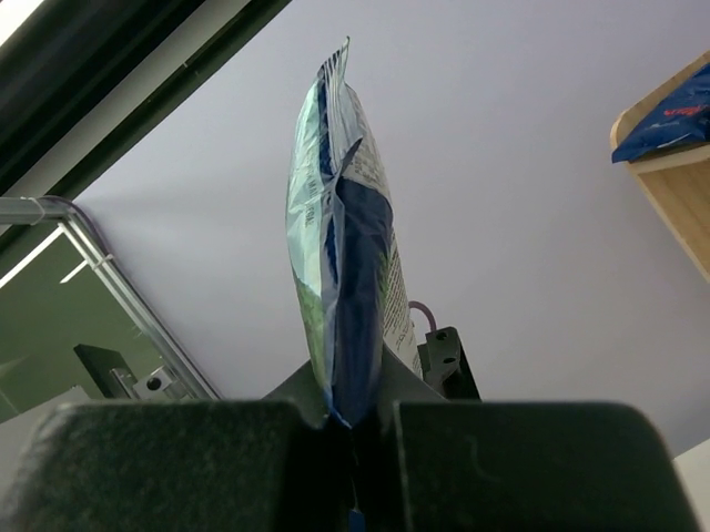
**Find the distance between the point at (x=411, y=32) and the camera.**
Around 66.8 cm

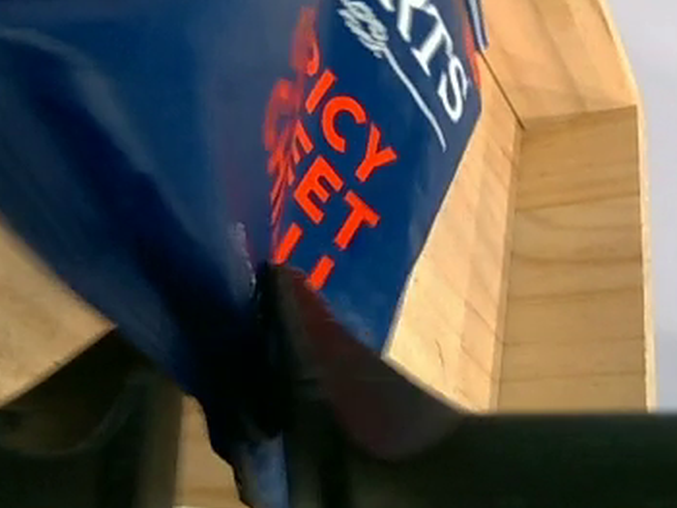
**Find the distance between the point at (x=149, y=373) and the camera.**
Around 9.2 cm

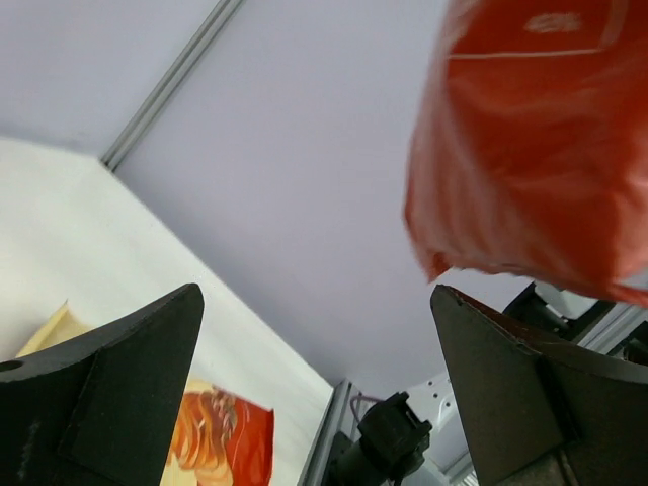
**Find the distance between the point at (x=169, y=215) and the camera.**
Around 90.1 cm

